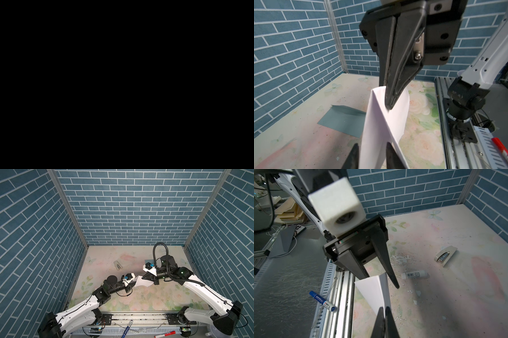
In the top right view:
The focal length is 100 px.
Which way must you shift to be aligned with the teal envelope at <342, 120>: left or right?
left
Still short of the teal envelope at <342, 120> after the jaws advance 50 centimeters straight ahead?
nope
